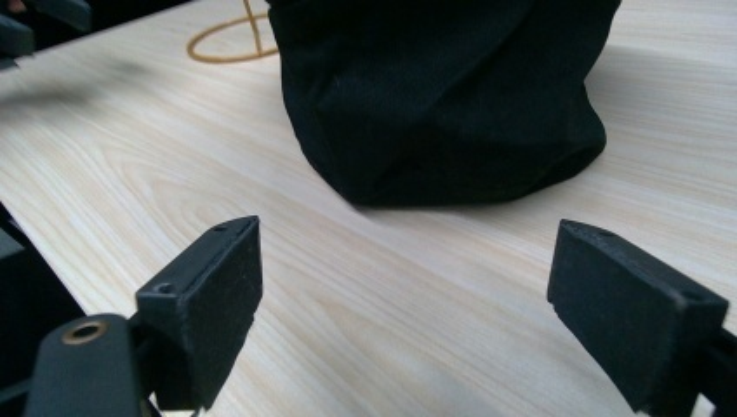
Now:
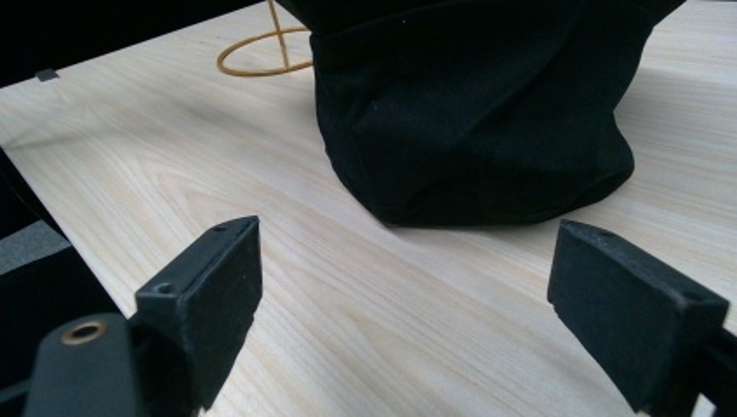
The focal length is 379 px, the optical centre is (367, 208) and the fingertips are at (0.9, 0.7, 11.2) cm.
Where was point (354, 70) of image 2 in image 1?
[314, 43]
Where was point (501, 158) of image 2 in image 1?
[468, 133]
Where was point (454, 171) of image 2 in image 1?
[420, 147]
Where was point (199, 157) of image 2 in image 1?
[165, 145]
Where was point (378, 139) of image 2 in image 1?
[341, 117]
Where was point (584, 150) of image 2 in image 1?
[553, 123]
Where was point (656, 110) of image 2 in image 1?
[628, 87]
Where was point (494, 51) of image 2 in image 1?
[456, 19]
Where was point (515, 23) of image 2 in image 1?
out of view
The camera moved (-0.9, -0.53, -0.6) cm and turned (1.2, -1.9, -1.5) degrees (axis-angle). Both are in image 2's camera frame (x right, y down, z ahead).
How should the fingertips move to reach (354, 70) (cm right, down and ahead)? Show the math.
In image 1: (314, 43)
Lens distortion: small
With the camera's turn undone = (314, 43) rotated by (-1.2, 1.9, 1.5) degrees = (331, 52)
Parallax in x = 331 - 354 = -23 px
Pixels from centre = 331 - 367 = -36 px
Depth = (focal length · move right - pixels from centre · move ahead) / parallax = (379 · (-0.9) - (-36) · (-0.6)) / (-23) = (-341.1 - 21.6) / (-23) = -362.7 / (-23) = 15.8 cm
Right of the camera = (x - centre x) · depth / focal length = (354 - 367) · 15.8 / 379 = -0.5 cm
Down from the camera = (y - centre y) · depth / focal length = (70 - 208) · 15.8 / 379 = -5.8 cm
Offset = (right, down, depth) - fingertips = (-0.5, -5.8, 15.8) - (0.9, 0.7, 11.2) = (-1.4, -6.5, 4.6) cm
Between the fingers? no
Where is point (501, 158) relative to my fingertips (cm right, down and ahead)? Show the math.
In image 1: (468, 133)
Lens distortion: small
With the camera's turn undone = (468, 133) rotated by (-1.2, 1.9, 1.5) degrees = (483, 143)
Parallax in x = 483 - 501 = -18 px
Pixels from centre = 483 - 367 = 116 px
Depth = (focal length · move right - pixels from centre · move ahead) / parallax = (379 · (-0.9) - 116 · (-0.6)) / (-18) = (-341.1 - (-69.6)) / (-18) = -271.5 / (-18) = 15.1 cm
Right of the camera = (x - centre x) · depth / focal length = (501 - 367) · 15.1 / 379 = 5.3 cm
Down from the camera = (y - centre y) · depth / focal length = (158 - 208) · 15.1 / 379 = -2.0 cm
Offset = (right, down, depth) - fingertips = (5.3, -2.0, 15.1) - (0.9, 0.7, 11.2) = (4.4, -2.7, 3.9) cm
Between the fingers? no
